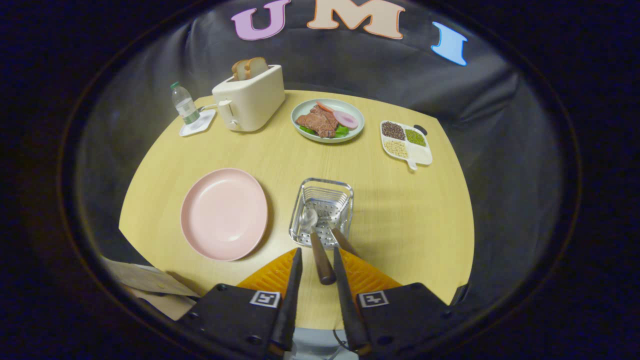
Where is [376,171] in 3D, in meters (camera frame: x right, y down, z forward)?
(0.120, -0.040, 0.360)

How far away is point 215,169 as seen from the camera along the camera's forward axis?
33.9 cm

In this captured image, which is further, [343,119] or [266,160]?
[343,119]

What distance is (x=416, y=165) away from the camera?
0.38 metres

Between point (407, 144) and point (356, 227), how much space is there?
28.5 cm

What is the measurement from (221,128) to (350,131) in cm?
39.0

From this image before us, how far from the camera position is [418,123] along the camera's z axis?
473mm

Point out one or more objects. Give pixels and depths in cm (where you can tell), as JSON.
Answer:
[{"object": "round wooden table", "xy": [400, 210], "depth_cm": 31.8}, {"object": "cream toaster", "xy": [250, 100], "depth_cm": 30.1}, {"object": "fork", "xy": [344, 241]}, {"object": "wire cutlery holder", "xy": [322, 207]}, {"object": "water bottle", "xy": [184, 104]}, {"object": "spoon", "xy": [320, 255]}]

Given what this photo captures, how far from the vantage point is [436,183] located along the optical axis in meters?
0.36

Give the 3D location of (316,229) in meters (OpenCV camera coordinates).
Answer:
(-0.012, 0.086, 0.276)

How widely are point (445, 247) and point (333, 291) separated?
0.910 ft

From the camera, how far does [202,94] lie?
1.905ft

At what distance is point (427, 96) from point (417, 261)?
66.9 centimetres

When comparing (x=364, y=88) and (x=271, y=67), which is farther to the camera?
(x=364, y=88)

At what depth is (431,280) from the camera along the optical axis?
0.795ft

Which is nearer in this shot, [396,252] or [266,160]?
[396,252]

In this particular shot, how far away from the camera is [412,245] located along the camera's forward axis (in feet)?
0.93

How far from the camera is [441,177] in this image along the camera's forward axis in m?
0.37
